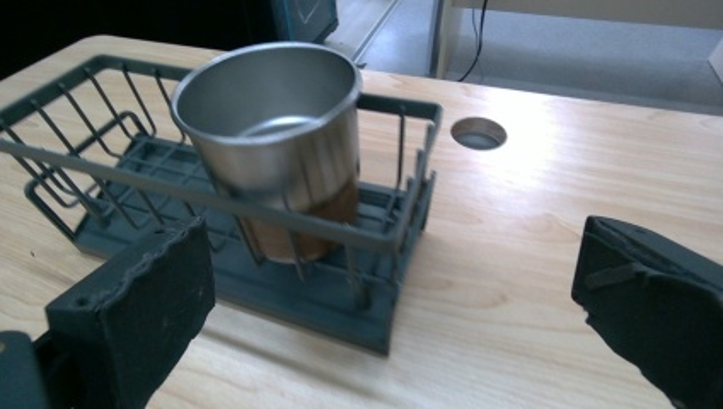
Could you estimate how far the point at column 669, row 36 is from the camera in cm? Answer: 182.4 cm
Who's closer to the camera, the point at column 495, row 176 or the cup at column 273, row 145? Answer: The cup at column 273, row 145
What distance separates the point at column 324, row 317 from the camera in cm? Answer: 20.6 cm
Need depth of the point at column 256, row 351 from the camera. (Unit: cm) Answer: 21.0 cm
